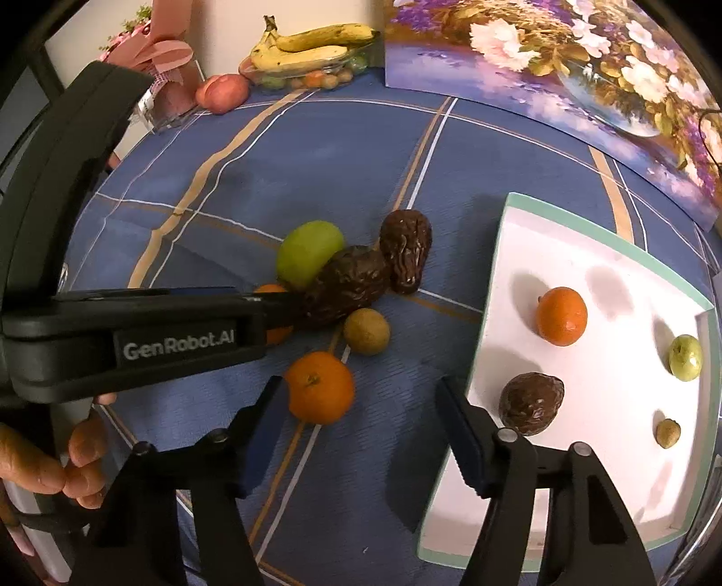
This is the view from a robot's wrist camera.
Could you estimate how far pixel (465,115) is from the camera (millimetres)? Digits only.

247

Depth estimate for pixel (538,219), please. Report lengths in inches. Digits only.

6.6

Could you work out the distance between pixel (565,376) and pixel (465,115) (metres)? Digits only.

0.291

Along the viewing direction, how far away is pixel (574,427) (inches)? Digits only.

4.9

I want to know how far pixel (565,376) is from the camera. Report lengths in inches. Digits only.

5.5

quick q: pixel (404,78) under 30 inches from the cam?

yes

